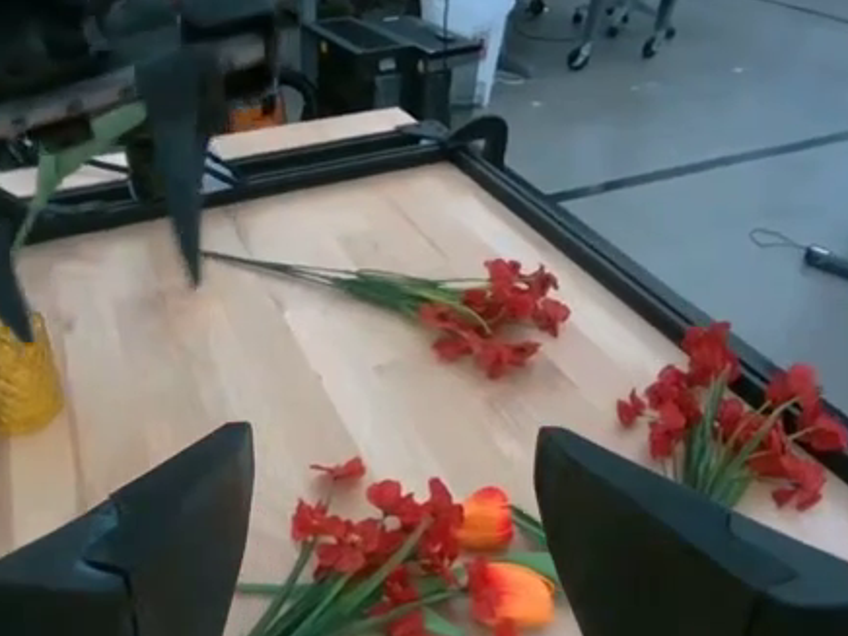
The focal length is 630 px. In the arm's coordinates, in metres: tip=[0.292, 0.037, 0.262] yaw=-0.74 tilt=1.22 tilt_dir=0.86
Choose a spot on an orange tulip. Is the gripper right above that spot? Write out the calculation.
Orange tulip: at (485, 531)
Spot straight below the gripper: below the picture
Error right in the picture ≈ 0.057 m
Error up in the picture ≈ 0.138 m
Picture right, in the arm's axes = (cos(yaw), sin(yaw)) = (cos(-0.74), sin(-0.74)) = (0.738, -0.674)
Picture up, in the arm's axes = (-sin(yaw), cos(yaw)) = (0.674, 0.738)
Move = error right * picture right + error up * picture up = 0.057 * (0.738, -0.674) + 0.138 * (0.674, 0.738) = (0.135, 0.063) m
New position = tip + move = (0.292, 0.037) + (0.135, 0.063) = (0.427, 0.100) m
Length of the move = sqrt(0.135^2 + 0.063^2) = 0.149 m
Lined up (within 0.02 m)? 0.149 >= 0.02, so no
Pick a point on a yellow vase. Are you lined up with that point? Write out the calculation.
Yellow vase: at (0, 372)
Spot straight below the gripper: below the picture
Error right in the picture ≈ -0.258 m
Error up in the picture ≈ 0.237 m
Picture right, in the arm's axes = (cos(yaw), sin(yaw)) = (cos(-0.74), sin(-0.74)) = (0.738, -0.674)
Picture up, in the arm's axes = (-sin(yaw), cos(yaw)) = (0.674, 0.738)
Move = error right * picture right + error up * picture up = -0.258 * (0.738, -0.674) + 0.237 * (0.674, 0.738) = (-0.031, 0.349) m
New position = tip + move = (0.292, 0.037) + (-0.031, 0.349) = (0.261, 0.386) m
Length of the move = sqrt((-0.031)^2 + 0.349^2) = 0.350 m
Lined up (within 0.02 m)? 0.350 >= 0.02, so no
